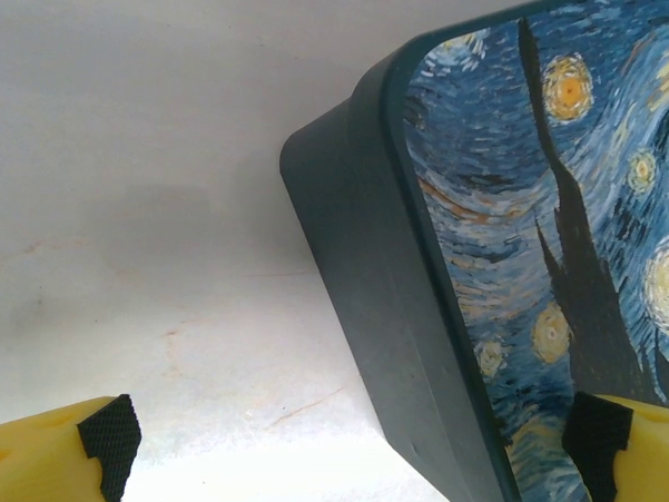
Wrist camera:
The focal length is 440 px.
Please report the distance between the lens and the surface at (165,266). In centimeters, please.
approx. 12.6 cm

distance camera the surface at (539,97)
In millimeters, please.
approx. 75 mm

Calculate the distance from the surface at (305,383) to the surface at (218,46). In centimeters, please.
approx. 10.7 cm

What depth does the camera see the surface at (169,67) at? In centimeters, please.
approx. 12.2 cm

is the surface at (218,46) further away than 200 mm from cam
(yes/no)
no

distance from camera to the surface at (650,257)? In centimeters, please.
approx. 9.3 cm

